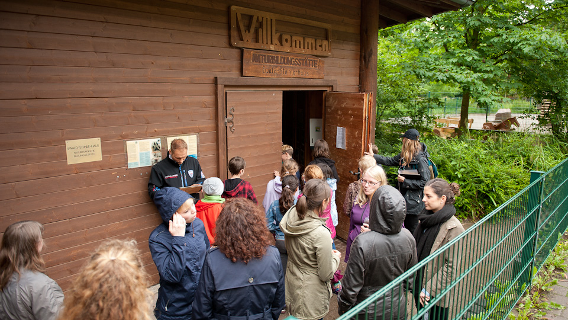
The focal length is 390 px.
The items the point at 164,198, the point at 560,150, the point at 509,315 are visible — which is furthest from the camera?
the point at 560,150

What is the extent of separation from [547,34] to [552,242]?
19.9 feet

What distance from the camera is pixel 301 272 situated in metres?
3.20

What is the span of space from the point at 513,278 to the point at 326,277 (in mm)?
2406

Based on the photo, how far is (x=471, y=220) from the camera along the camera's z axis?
7.71 metres

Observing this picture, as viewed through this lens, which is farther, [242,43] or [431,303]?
[242,43]

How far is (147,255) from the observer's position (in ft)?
15.4

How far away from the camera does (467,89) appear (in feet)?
33.7

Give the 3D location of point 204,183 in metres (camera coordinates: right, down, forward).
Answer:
(-0.79, 0.23, 3.83)

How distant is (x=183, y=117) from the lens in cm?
473

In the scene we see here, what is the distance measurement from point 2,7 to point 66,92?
0.86 m

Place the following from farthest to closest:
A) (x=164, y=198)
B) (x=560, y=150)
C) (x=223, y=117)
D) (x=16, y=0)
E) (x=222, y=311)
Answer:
1. (x=560, y=150)
2. (x=223, y=117)
3. (x=16, y=0)
4. (x=164, y=198)
5. (x=222, y=311)

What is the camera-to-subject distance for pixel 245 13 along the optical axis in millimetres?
5105

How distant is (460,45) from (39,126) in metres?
11.5

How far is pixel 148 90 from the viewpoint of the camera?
4387mm

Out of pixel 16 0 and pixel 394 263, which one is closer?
pixel 394 263

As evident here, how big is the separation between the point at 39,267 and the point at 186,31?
10.3 ft

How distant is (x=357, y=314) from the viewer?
5.95 feet

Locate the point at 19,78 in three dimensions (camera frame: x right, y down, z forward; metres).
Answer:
(-2.42, -0.75, 3.54)

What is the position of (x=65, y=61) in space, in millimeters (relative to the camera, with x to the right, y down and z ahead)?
(-2134, -962, 3770)

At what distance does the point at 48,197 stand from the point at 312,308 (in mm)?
2742

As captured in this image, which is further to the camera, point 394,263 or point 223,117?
point 223,117

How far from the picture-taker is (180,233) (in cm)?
273
